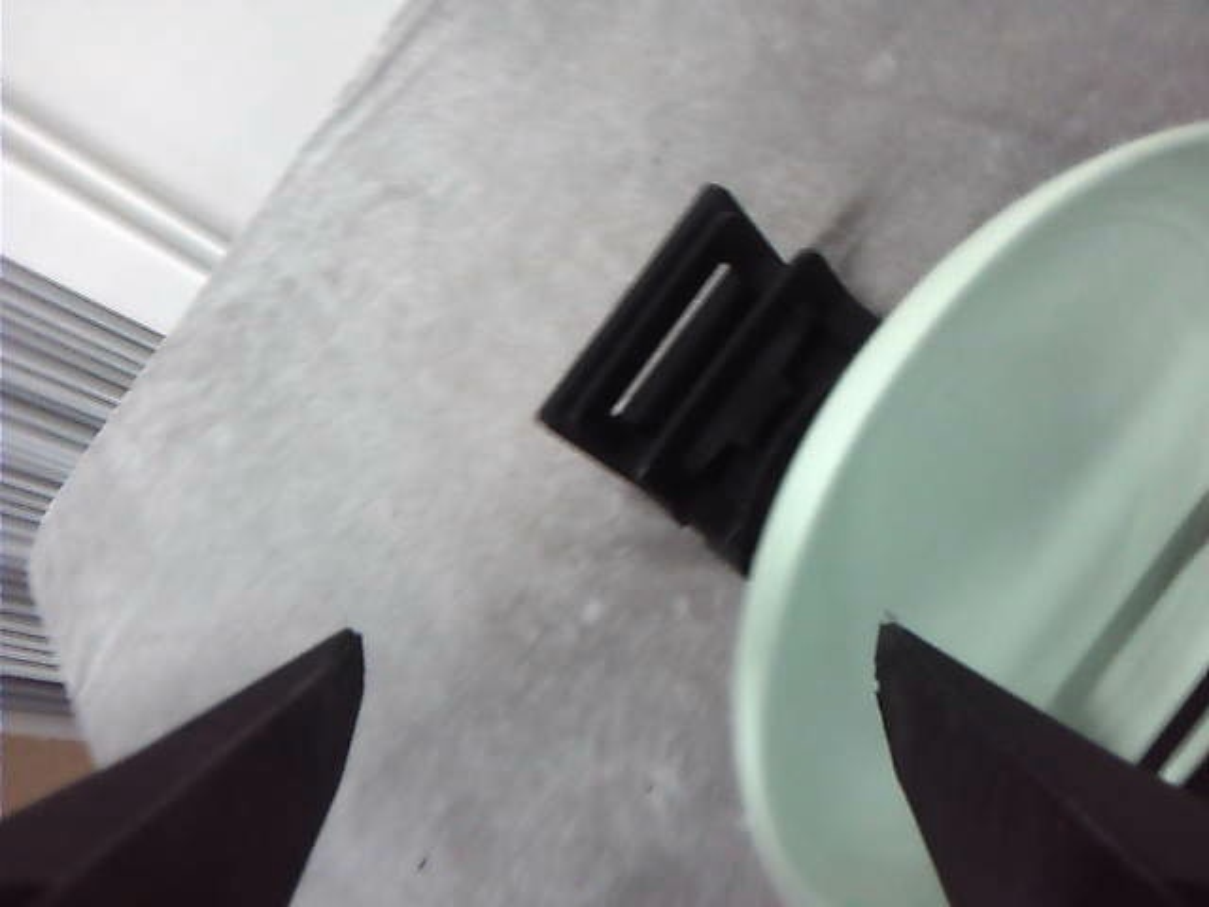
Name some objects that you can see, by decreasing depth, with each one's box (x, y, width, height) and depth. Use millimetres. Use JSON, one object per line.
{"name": "black plastic part", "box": [540, 185, 338, 388], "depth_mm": 310}
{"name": "pale green bowl", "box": [735, 125, 474, 782], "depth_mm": 196}

